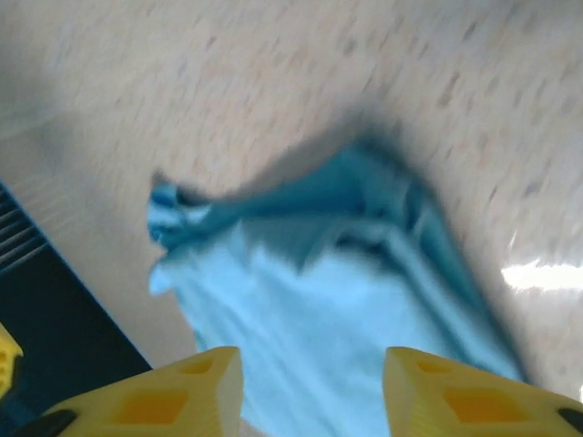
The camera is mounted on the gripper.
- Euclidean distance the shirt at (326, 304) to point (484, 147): 9.1 centimeters
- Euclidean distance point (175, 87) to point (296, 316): 13.1 centimeters
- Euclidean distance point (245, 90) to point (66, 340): 71.5 centimeters
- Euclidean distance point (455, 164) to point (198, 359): 10.1 centimeters
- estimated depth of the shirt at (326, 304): 17.8 centimeters
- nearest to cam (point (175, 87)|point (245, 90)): point (245, 90)
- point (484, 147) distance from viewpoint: 12.5 centimeters
